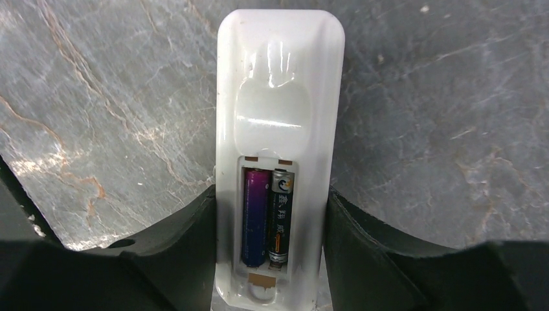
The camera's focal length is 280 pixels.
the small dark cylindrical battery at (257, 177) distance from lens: 11.5 cm
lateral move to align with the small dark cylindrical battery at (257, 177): 0.5 cm to the left
